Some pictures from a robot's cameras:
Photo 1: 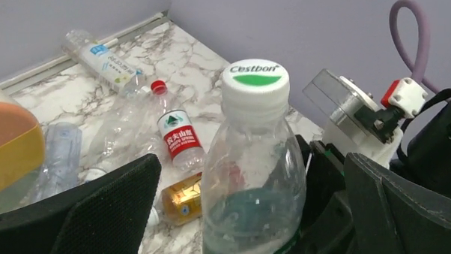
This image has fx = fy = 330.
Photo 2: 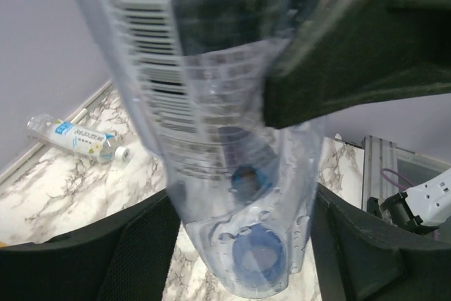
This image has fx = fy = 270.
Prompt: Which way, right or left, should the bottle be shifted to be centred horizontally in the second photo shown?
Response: right

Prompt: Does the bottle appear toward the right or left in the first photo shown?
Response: left

